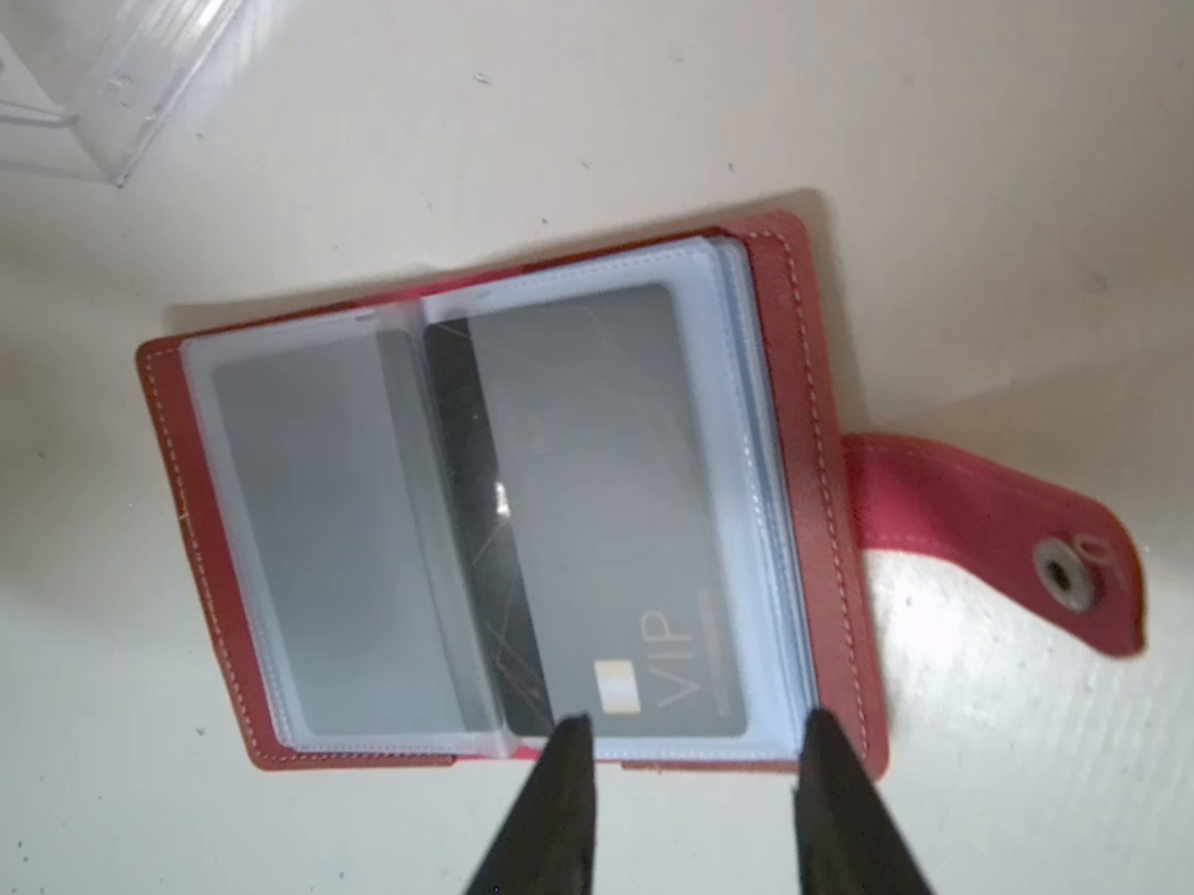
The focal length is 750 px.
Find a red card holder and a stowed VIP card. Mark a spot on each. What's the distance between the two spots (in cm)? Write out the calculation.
Red card holder: at (880, 492), depth ≈ 13.9 cm
Stowed VIP card: at (560, 385), depth ≈ 14.8 cm
Difference across the image ≈ 6.3 cm
Depth difference = 14.8 − 13.9 = 0.9 cm
Straight-line distance = √(difference across the image² + depth difference²) = √(6.3² + 0.9²) = 6.4 cm
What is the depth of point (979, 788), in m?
0.14
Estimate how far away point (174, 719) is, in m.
0.19
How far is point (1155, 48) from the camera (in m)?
0.12
